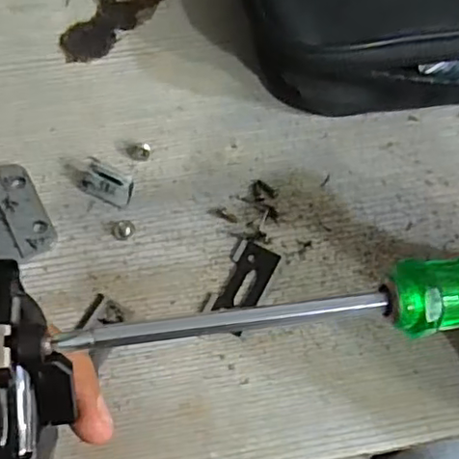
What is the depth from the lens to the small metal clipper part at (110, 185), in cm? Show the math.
Edges: (83, 172), (132, 196)
Real size parallel to the image plane ≈ 2.4 cm
Apparent size = √((132 − 83)² + (196 − 172)²) = 55 px
Focal length ≈ 620 px
Distance = focal length × real size / apparent size = 620 × 2.4 / 55 = 27.1 cm
